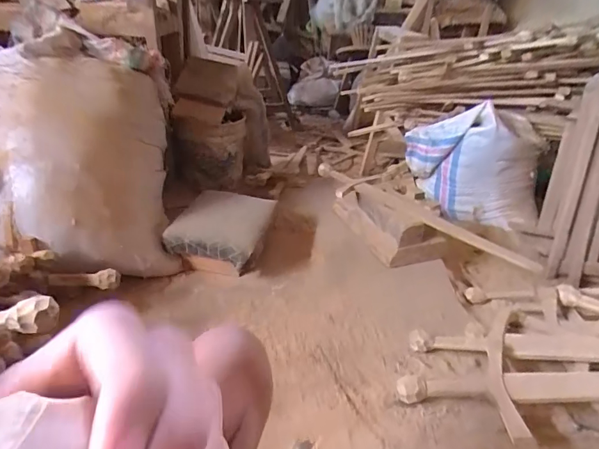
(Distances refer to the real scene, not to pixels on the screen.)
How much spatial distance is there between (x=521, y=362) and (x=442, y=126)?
102.2cm

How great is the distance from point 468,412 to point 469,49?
1306mm

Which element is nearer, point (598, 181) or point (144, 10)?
point (598, 181)

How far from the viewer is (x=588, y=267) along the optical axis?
1.45 metres

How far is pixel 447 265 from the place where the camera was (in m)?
1.44

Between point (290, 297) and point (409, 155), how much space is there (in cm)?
99.0

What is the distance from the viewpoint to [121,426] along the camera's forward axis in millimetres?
102

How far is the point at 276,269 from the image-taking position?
1.51 meters

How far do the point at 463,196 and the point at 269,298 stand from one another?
1.01 meters

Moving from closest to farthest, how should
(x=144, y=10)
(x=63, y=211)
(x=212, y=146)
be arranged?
(x=63, y=211) < (x=144, y=10) < (x=212, y=146)

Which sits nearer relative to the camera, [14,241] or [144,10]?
[14,241]

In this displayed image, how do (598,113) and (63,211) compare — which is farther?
(598,113)

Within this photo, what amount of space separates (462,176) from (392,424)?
1148mm

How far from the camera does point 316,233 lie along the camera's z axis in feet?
5.56

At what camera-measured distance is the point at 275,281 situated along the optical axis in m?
1.36

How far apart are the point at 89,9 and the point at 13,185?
31.69 inches

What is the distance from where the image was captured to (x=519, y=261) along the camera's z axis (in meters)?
1.25

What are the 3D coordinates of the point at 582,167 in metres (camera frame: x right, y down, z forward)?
(0.952, -0.193, 1.418)

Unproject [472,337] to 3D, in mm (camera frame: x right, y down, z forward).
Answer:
(451, 294, 1095)

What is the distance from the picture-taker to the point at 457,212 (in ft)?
6.13

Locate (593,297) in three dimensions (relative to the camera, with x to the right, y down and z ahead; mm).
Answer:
(794, 198, 1136)

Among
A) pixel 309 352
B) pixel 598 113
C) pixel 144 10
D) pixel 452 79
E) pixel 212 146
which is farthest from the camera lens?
pixel 212 146

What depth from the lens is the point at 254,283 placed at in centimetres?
140.0
